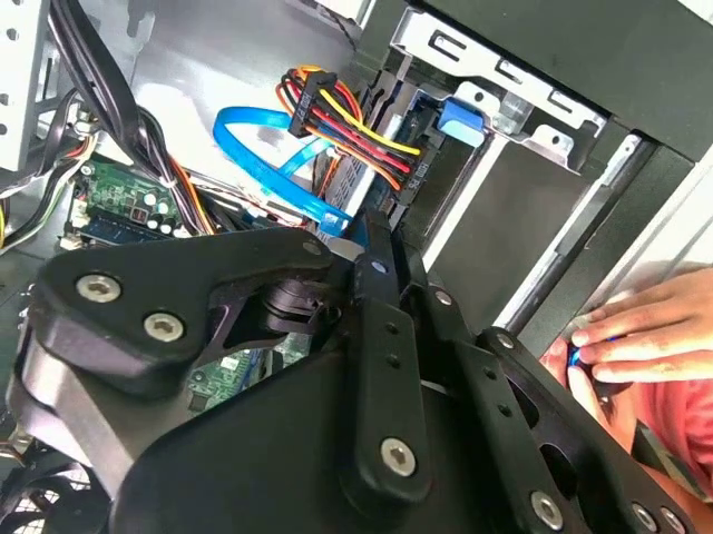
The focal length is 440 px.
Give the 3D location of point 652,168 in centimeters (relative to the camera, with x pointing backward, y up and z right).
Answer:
(-16.0, 3.5, 10.9)

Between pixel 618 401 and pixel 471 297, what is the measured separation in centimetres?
26.9

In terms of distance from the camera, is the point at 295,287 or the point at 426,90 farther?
the point at 426,90

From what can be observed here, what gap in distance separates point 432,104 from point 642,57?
6.9cm

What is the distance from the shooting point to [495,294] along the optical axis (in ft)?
0.73

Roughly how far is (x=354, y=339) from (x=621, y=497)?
56mm

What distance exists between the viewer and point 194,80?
0.29 meters

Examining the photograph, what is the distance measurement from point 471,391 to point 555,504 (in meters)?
0.02

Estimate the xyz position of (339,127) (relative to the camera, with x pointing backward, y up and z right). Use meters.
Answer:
(-0.160, 0.050, -0.005)

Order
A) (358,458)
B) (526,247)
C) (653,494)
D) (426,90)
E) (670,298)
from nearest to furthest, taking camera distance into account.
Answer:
1. (358,458)
2. (653,494)
3. (426,90)
4. (526,247)
5. (670,298)

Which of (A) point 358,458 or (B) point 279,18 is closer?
(A) point 358,458

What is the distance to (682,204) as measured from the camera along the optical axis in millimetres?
369

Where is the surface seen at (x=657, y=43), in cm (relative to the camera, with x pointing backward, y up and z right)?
(-14.0, 7.1, 9.8)

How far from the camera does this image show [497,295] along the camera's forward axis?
21.9cm

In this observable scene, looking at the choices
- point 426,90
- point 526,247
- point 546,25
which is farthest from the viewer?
point 526,247

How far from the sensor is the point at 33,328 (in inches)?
2.57

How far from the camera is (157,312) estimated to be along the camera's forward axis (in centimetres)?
7.1

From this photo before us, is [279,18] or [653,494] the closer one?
[653,494]

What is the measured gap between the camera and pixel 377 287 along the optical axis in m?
0.11

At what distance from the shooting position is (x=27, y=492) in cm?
32.0

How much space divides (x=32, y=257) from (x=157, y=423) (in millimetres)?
335

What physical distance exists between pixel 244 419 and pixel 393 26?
0.12m

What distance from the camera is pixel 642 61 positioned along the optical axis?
14.2 centimetres
